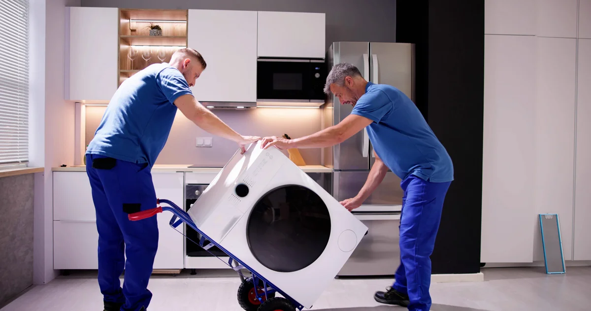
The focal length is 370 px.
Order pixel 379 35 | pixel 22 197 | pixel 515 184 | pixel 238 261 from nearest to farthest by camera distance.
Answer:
pixel 238 261
pixel 22 197
pixel 515 184
pixel 379 35

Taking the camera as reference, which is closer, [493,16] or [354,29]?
[493,16]

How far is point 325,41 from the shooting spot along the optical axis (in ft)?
11.3

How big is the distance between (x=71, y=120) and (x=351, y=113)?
2470 millimetres

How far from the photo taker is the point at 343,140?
1824 mm

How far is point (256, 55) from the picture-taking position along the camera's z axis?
2994mm

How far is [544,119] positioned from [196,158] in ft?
10.0

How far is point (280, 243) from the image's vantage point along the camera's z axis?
1.61 meters

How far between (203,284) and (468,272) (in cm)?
200

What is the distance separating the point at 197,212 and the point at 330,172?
4.79ft

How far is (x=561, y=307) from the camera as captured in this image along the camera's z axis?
231 centimetres

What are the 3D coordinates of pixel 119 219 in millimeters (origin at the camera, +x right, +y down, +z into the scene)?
(-790, 285, 1647)

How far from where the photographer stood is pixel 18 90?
252cm

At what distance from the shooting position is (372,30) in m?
3.50

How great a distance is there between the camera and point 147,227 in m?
1.70

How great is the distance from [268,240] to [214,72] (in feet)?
5.94

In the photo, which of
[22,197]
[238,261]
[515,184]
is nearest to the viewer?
[238,261]

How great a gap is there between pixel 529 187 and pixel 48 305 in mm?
3550

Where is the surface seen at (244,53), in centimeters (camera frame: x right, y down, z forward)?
(-42, -83, 299)

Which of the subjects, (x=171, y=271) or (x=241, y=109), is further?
(x=241, y=109)

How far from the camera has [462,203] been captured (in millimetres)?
2793

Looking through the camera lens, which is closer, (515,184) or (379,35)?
(515,184)

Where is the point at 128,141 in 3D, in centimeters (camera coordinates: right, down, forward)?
(-76, -6, 166)
